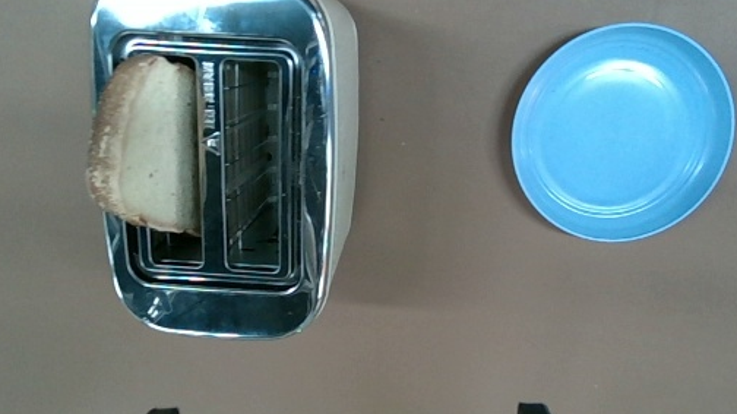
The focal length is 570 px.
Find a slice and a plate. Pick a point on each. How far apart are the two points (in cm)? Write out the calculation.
Slice: at (142, 174), depth ≈ 32.7 cm
Plate: at (623, 132), depth ≈ 52.1 cm
Difference in the image plane ≈ 36.2 cm
Depth difference = 52.1 - 32.7 = 19.4 cm
Straight-line distance = √(difference in the image plane² + depth difference²) = √(36.2² + 19.4²) = 41.1 cm
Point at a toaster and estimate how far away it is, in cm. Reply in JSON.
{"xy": [269, 44], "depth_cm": 33.9}
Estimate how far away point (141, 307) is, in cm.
39.1
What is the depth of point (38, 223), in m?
0.570
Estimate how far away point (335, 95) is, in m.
0.358
